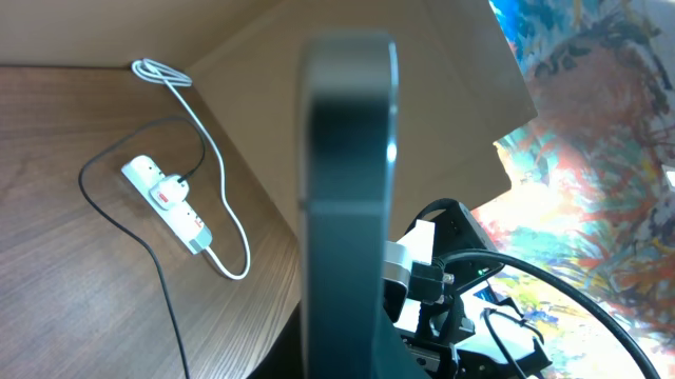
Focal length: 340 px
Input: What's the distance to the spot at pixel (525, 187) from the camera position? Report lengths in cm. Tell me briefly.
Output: 253.3 cm from the camera.
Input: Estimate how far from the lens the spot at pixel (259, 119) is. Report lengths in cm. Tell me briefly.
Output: Approximately 98.8 cm.
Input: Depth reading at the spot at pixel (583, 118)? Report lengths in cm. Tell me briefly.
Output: 236.8 cm from the camera.
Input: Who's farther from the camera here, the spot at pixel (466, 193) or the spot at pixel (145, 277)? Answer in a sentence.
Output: The farther one is the spot at pixel (466, 193).
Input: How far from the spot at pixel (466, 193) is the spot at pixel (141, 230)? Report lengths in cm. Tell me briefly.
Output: Around 85.3 cm.
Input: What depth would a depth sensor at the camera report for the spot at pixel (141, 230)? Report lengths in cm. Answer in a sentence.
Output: The depth is 56.4 cm.
